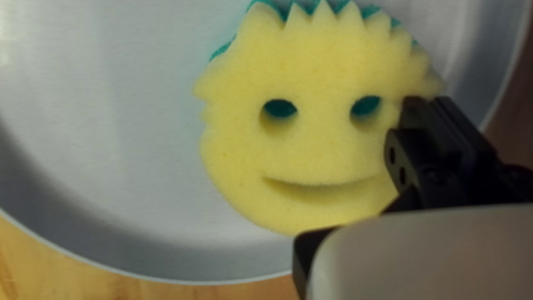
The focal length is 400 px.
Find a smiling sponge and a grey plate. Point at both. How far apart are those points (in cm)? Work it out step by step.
Smiling sponge: at (302, 86), depth: about 14.8 cm
Grey plate: at (72, 23), depth: about 16.6 cm
Gap across the image: about 9.8 cm
Depth gap = 16.6 - 14.8 = 1.8 cm
Straight-line distance = sqrt(gap across the image^2 + depth gap^2) = sqrt(9.8^2 + 1.8^2) = 10.0 cm
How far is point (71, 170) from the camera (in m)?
0.198
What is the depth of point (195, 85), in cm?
14.8
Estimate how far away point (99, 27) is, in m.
0.168
